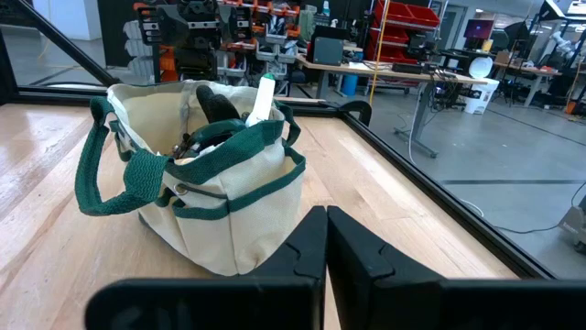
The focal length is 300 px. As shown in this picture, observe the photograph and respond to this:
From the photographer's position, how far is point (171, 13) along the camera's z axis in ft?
1.457

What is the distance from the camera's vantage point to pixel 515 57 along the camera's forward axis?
14.818 feet

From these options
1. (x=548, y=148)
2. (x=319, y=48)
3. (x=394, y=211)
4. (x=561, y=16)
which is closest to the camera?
(x=394, y=211)

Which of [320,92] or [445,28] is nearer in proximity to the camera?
[320,92]

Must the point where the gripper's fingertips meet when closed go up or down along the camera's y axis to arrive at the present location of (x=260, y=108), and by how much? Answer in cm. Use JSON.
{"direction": "up", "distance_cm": 6.6}

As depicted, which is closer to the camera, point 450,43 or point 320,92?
point 320,92

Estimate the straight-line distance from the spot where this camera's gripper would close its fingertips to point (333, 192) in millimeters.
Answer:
331

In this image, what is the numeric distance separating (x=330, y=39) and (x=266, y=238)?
2080 mm

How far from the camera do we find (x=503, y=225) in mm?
1906

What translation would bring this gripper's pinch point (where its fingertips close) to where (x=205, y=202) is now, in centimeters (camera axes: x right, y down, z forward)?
(-7.2, 0.6, 10.0)

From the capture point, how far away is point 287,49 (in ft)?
6.944

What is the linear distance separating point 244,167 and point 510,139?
170.00 inches

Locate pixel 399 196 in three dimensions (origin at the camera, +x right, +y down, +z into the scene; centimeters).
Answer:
(16.1, 4.5, 44.8)

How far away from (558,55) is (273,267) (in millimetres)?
6220

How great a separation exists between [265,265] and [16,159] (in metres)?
0.508

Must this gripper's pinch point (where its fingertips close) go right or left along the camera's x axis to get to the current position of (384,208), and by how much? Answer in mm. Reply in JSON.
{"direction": "right", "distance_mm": 116}

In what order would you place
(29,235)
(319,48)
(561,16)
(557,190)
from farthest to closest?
(561,16)
(557,190)
(319,48)
(29,235)

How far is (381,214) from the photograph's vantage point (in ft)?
1.318

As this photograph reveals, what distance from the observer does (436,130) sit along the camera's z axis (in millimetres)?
3555

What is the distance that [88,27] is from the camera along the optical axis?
10.961 feet

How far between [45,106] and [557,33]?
612.3 cm

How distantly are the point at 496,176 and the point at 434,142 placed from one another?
744 millimetres

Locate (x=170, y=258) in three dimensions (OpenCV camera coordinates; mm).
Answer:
(-119, 88, 287)

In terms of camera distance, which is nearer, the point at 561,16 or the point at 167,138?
the point at 167,138

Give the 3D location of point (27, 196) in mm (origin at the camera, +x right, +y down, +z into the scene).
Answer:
(-308, 34, 340)

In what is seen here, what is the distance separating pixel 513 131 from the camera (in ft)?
12.840

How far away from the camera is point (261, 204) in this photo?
22.2cm
